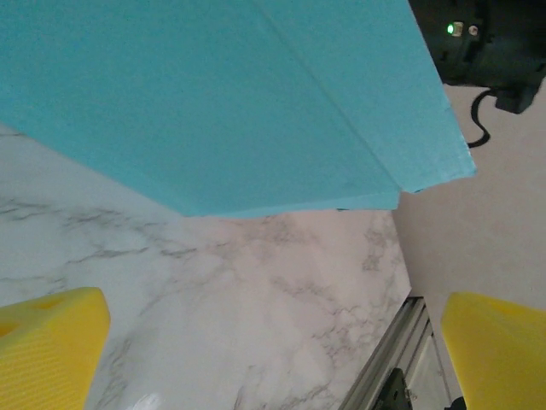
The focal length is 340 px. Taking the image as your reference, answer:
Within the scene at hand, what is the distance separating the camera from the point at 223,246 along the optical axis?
0.26 m

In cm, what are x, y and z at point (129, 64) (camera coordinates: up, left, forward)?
(4.6, 4.7, 11.0)

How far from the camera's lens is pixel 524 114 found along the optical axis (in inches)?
20.07

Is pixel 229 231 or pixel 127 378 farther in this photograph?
pixel 229 231

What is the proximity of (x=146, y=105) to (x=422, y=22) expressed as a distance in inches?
6.16

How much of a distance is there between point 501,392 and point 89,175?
0.672 feet

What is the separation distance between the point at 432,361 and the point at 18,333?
70.8 centimetres

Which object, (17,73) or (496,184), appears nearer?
(17,73)

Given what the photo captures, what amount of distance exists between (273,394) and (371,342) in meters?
0.21

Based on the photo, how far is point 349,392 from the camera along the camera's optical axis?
1.198 feet

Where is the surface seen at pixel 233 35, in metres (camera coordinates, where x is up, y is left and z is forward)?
(0.046, 0.011, 0.091)

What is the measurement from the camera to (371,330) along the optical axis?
17.38 inches

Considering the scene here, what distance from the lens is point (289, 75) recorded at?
99 mm

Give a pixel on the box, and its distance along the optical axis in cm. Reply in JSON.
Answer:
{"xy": [214, 94], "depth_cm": 11.4}

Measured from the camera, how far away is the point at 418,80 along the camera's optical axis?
9.2cm

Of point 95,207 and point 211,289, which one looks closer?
point 95,207

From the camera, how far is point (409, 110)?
0.10 metres

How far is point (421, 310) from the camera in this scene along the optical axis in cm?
62.9

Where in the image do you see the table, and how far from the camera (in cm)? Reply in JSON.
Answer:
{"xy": [256, 273], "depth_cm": 28.8}
